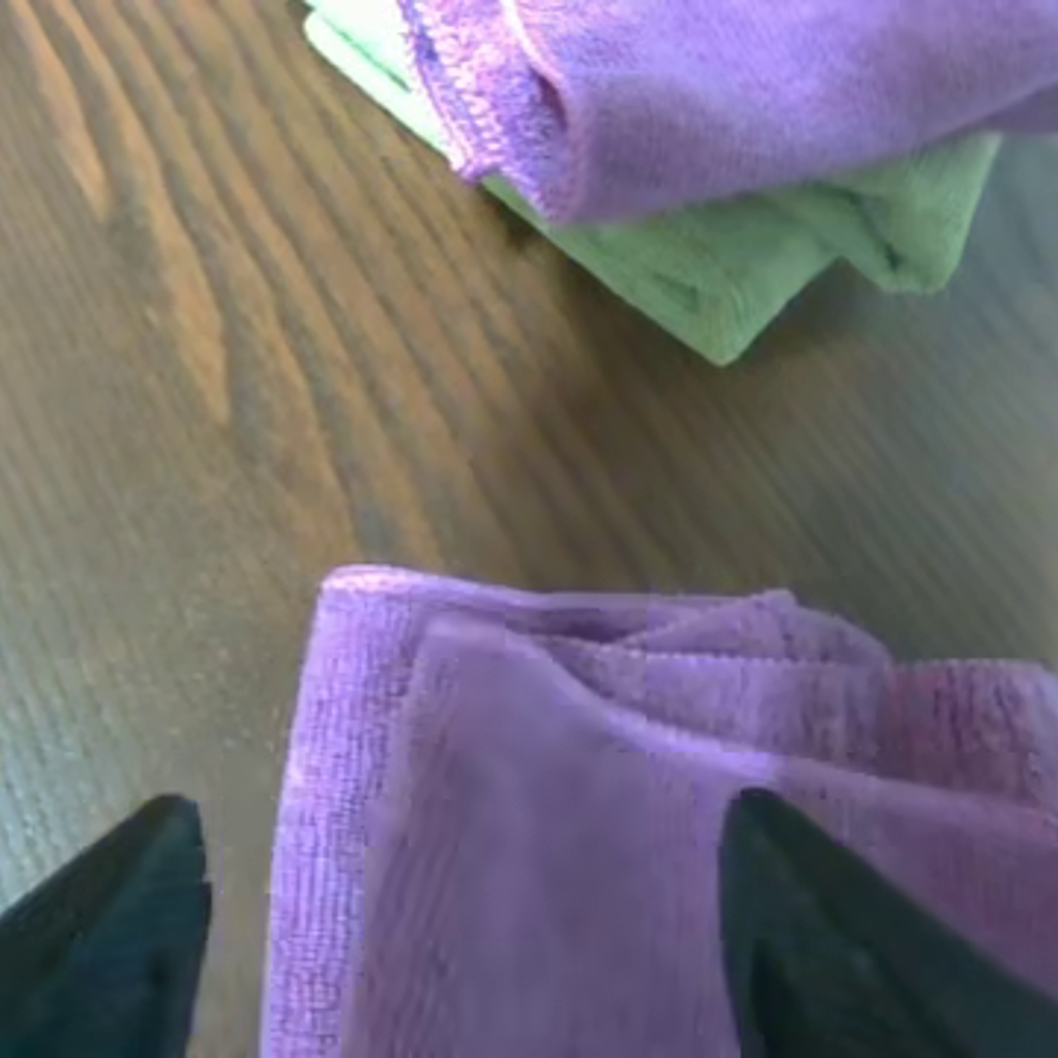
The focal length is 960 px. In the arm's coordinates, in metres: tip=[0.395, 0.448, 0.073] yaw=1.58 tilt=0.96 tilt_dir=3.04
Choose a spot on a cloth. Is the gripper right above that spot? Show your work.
Cloth: pixel (697, 824)
Going straight down, the gripper lands at: (393, 932)
Offset right in the picture ≈ 0.045 m
Offset up in the picture ≈ 0.017 m
Picture right, in the arm's axes = (cos(yaw), sin(yaw)) = (cos(1.58), sin(1.58)) = (-0.009, 1.000)
Picture up, in the arm's axes = (-sin(yaw), cos(yaw)) = (-1.000, -0.009)
Move = offset right * picture right + offset up * picture up = 0.045 * (-0.009, 1.000) + 0.017 * (-1.000, -0.009) = (-0.017, 0.045) m
Target = tip + move = (0.395, 0.448) + (-0.017, 0.045) = (0.378, 0.493) m
Length of the move = sqrt((-0.017)^2 + 0.045^2) = 0.048 m
Lined up (within 0.02 m)? 0.048 >= 0.02, so no
